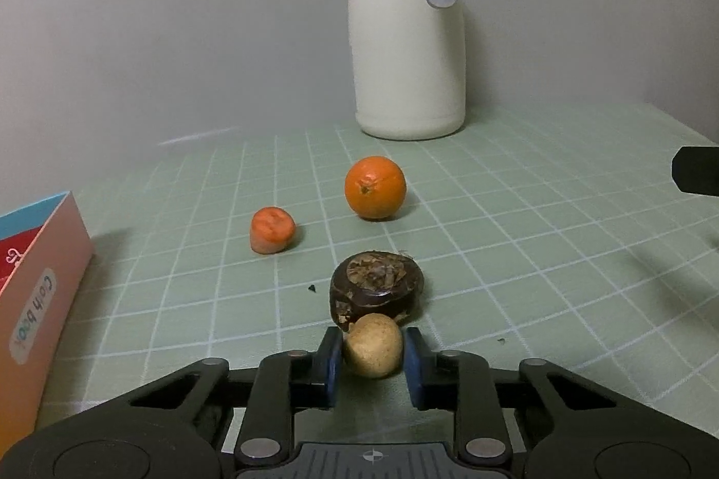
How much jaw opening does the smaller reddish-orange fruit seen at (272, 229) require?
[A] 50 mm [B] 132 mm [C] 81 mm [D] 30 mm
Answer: [D] 30 mm
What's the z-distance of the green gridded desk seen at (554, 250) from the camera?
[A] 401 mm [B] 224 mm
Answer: [B] 224 mm
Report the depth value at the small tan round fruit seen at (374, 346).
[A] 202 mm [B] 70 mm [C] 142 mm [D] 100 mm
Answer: [C] 142 mm
